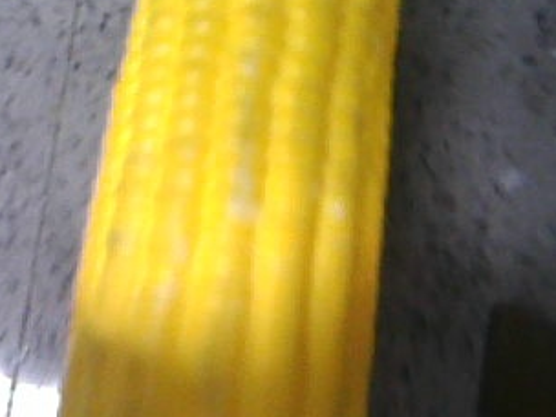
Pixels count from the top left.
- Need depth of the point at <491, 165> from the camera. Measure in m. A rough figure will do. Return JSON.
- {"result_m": 0.18}
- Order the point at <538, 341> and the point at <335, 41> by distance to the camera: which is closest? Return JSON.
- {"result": "point at <538, 341>"}
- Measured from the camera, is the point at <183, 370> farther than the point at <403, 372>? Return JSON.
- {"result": false}
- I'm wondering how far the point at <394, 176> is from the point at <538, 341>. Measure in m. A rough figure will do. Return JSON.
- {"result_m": 0.07}
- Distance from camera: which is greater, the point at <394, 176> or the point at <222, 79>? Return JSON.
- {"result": "point at <394, 176>"}
